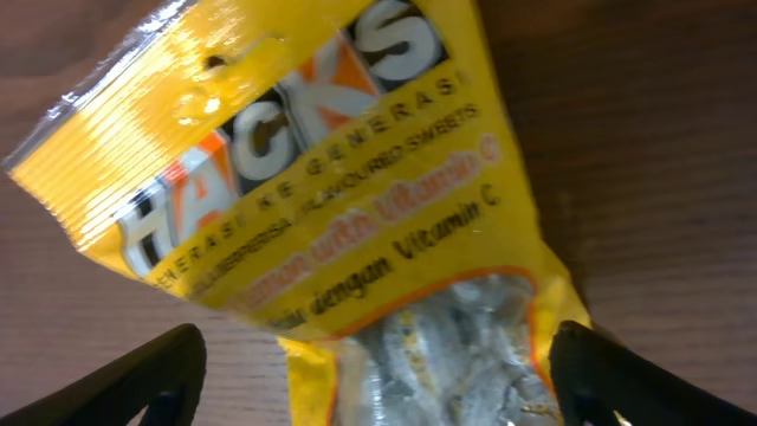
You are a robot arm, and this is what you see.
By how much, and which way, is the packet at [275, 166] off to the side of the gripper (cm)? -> left 2.1 centimetres
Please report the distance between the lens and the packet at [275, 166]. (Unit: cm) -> 8.0 centimetres
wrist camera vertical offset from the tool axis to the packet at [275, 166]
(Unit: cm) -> up 4.6 centimetres
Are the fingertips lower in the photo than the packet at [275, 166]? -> yes
